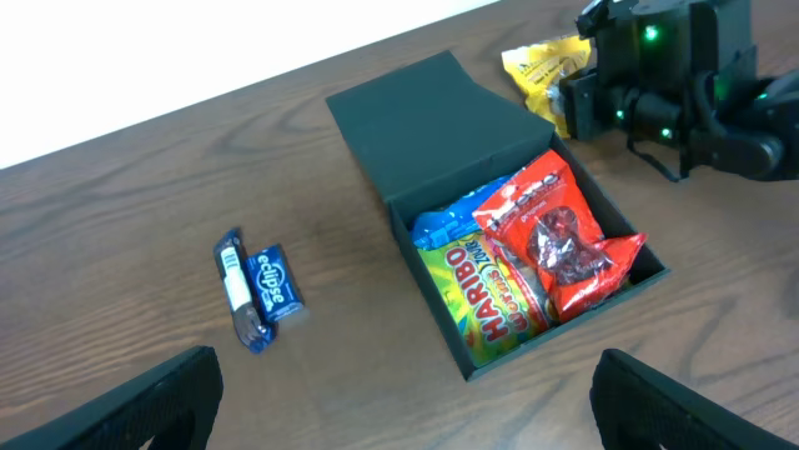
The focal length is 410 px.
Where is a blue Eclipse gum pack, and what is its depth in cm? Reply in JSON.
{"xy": [270, 275], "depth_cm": 44.3}
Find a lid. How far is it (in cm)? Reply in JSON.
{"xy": [422, 120], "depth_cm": 52.6}
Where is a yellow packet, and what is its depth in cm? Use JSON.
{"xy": [539, 63], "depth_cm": 53.0}
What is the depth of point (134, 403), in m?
0.07
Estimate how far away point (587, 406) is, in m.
0.38
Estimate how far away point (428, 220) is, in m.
0.43
